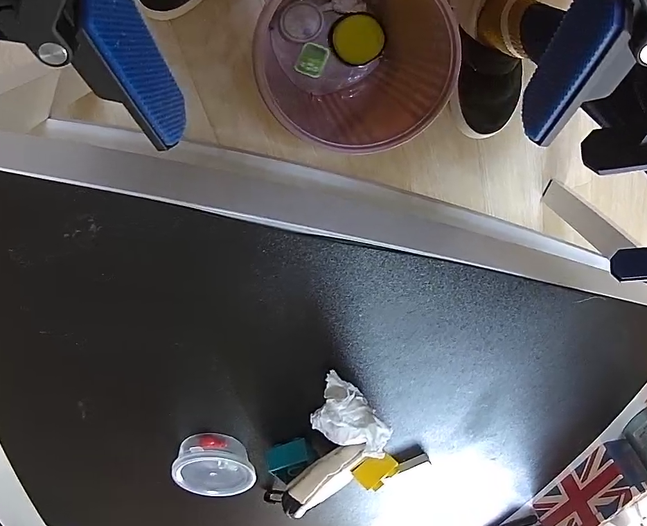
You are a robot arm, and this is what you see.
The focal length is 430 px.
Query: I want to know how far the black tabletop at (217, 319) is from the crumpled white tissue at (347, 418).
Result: Around 3.9 inches, point to point.
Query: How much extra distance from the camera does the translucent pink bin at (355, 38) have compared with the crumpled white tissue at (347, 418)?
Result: That's about 11.1 inches.
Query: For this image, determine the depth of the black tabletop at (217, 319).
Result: I'd estimate 8.7 inches.
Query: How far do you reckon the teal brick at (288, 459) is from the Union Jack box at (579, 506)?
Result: I get 18.0 inches.
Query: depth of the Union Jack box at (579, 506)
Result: That's 17.4 inches.
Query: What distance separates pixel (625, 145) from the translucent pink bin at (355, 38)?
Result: It's about 19.8 inches.
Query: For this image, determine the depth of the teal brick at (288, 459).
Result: It's roughly 10.9 inches from the lens.
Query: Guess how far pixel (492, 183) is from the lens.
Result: 28.3 inches or so.
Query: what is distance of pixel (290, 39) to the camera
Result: 20.7 inches from the camera.
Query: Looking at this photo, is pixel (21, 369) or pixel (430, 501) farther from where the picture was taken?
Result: Pixel (430, 501), it's more distant.
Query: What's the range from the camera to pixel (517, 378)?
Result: Close to 11.8 inches.
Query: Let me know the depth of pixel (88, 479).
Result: Roughly 11.8 inches.
